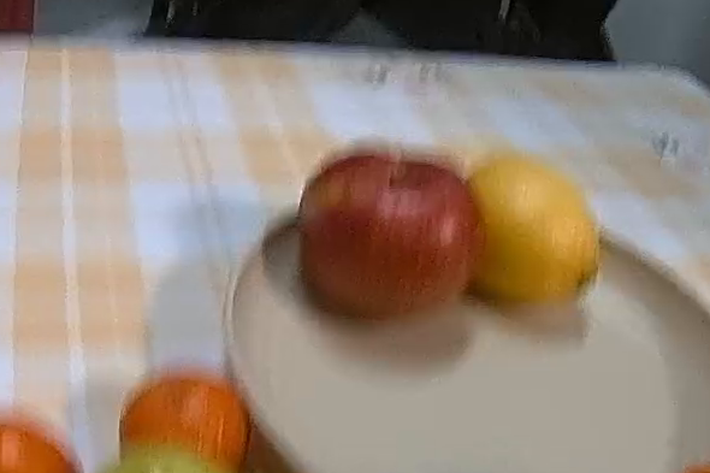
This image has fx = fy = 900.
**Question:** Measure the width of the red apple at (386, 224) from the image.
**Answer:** about 2.4 inches

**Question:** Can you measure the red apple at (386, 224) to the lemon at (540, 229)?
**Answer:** about 2.6 inches

